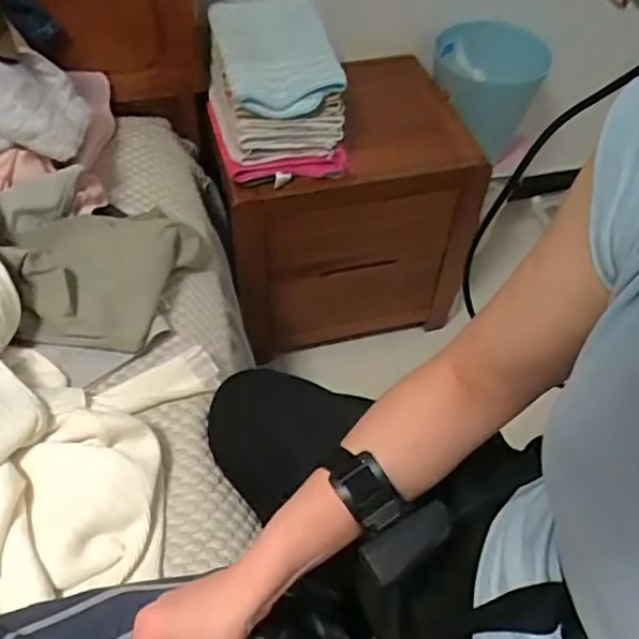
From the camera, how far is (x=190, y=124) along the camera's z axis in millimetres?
1412

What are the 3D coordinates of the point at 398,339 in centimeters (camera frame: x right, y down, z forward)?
(19.2, 4.8, 156.4)

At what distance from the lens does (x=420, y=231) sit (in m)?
1.310

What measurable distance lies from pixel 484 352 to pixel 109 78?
40.35 inches

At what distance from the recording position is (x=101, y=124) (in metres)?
1.072

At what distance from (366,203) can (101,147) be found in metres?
0.475

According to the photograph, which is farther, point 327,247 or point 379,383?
point 379,383

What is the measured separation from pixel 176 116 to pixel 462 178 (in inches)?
24.28

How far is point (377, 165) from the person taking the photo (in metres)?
1.176

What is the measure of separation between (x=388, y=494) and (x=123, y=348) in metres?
0.449

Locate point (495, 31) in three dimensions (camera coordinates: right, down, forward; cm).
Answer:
(35.2, -57.5, 128.2)

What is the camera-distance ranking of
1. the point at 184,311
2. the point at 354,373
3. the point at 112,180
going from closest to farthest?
the point at 184,311, the point at 112,180, the point at 354,373

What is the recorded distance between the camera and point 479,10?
1481 millimetres

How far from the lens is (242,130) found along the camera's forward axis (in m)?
1.085

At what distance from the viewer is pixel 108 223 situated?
2.930 ft

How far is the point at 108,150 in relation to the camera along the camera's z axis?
1.078 metres

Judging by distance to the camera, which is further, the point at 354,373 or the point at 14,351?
the point at 354,373

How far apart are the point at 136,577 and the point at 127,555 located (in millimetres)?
22

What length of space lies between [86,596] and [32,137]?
59.2 centimetres

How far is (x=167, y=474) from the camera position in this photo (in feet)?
2.317

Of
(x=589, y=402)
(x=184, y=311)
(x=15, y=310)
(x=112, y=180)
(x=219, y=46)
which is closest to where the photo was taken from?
(x=589, y=402)

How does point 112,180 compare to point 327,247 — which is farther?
point 327,247

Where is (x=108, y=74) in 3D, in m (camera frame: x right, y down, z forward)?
(-0.389, -0.453, 1.186)
